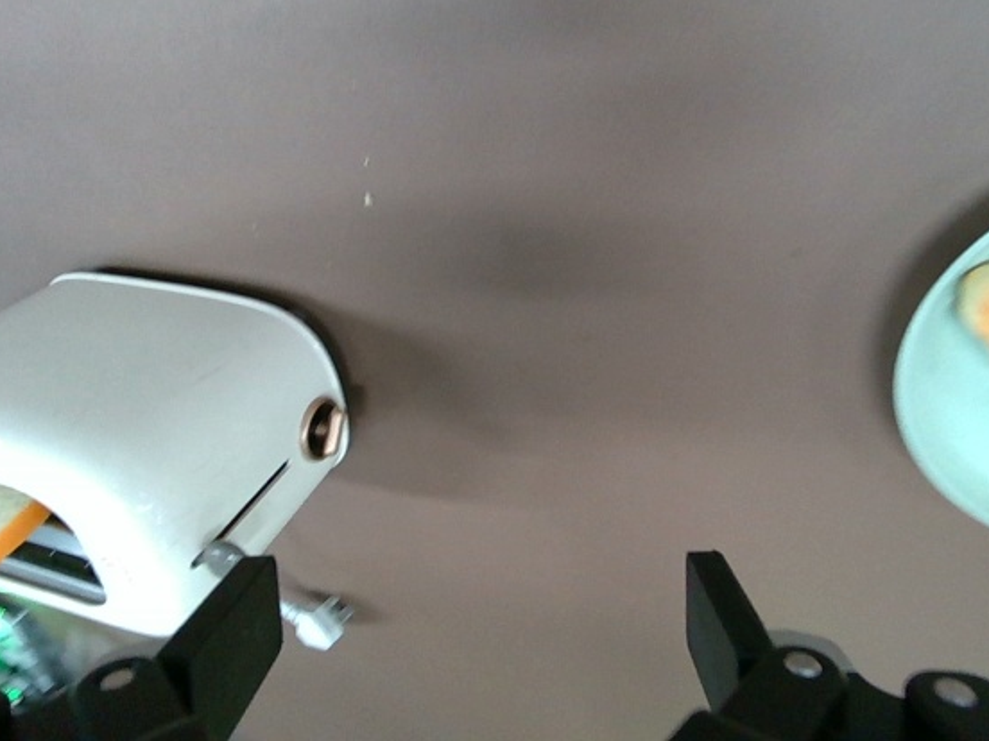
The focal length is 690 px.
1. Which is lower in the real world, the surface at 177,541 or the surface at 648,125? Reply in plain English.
Of the surface at 177,541 and the surface at 648,125, the surface at 648,125 is lower.
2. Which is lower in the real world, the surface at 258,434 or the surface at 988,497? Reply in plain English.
The one that's lower is the surface at 988,497.
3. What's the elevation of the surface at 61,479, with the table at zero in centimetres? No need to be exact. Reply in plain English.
Relative to the table, the height of the surface at 61,479 is 16 centimeters.
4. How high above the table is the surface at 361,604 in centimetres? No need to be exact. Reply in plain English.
The surface at 361,604 is 0 centimeters above the table.
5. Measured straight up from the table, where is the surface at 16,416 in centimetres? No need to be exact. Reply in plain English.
Measured up from the table, the surface at 16,416 is at 14 centimeters.
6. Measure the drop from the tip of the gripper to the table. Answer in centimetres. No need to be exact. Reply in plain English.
The fingertips are 21 centimeters off the table.
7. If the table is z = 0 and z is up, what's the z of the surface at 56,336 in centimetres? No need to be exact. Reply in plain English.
Relative to the table, the height of the surface at 56,336 is 8 centimeters.
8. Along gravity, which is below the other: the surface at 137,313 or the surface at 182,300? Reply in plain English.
The one that's lower is the surface at 182,300.
